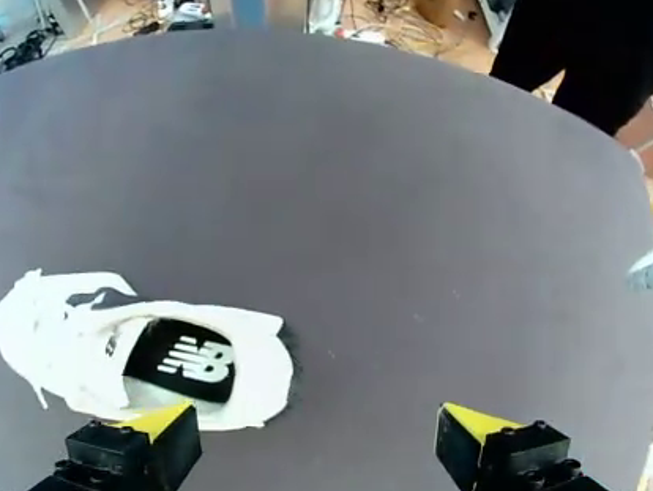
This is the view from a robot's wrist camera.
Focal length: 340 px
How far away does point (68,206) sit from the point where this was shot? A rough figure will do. The camera is 27 centimetres from point (68,206).
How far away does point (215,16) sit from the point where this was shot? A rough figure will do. The camera is 64 centimetres from point (215,16).
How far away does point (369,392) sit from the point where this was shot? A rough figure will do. The camera is 26 centimetres from point (369,392).
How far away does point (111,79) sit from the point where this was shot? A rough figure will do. The camera is 32 centimetres from point (111,79).
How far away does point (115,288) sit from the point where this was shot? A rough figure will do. The camera is 25 centimetres from point (115,288).
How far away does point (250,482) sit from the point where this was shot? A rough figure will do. The camera is 23 centimetres from point (250,482).
